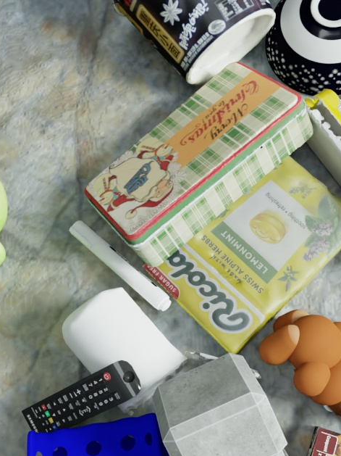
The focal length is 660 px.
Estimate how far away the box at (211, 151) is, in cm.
63.1
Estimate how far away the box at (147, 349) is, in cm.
60.6
